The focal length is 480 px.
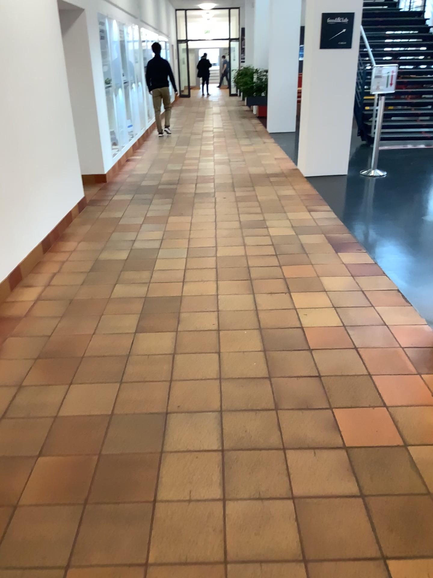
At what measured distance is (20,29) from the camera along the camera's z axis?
3.68 metres

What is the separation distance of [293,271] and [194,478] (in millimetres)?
2131

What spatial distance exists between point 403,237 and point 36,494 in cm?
358

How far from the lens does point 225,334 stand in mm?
2836

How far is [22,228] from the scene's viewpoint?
12.1 ft

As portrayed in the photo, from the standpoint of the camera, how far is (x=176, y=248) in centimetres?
418

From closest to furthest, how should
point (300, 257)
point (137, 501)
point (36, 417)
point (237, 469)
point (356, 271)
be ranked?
point (137, 501) < point (237, 469) < point (36, 417) < point (356, 271) < point (300, 257)

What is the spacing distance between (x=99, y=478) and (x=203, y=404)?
59 cm

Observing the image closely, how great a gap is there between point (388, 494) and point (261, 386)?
783 millimetres

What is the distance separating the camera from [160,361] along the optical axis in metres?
2.60

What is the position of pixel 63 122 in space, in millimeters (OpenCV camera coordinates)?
(-1551, -1634, 4879)

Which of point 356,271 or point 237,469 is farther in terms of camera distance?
point 356,271

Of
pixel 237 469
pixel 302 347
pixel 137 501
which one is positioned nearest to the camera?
pixel 137 501

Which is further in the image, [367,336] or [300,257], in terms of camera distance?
[300,257]

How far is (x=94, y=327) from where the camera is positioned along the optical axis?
2938mm

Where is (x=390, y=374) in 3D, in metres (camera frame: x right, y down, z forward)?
(0.88, 0.46, 2.42)

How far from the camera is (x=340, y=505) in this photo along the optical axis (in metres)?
1.71

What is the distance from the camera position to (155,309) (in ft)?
10.3

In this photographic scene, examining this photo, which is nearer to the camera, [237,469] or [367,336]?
[237,469]

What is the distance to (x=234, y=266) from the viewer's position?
12.4ft

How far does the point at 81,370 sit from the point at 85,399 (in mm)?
258

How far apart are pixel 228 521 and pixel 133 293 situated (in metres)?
1.96

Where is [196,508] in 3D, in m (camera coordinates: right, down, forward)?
(-0.07, 0.80, 1.71)
